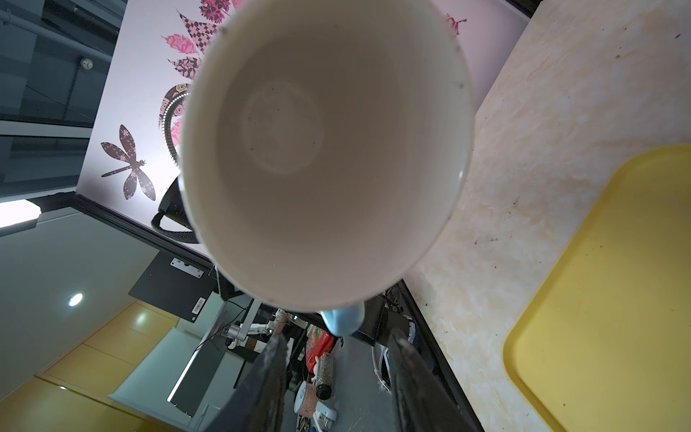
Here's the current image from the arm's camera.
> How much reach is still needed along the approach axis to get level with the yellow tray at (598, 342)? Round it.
Approx. 0.09 metres.
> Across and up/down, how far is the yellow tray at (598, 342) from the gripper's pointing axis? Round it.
Right: 0.24 metres, down: 0.12 metres.
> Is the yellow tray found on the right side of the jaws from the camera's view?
Yes.
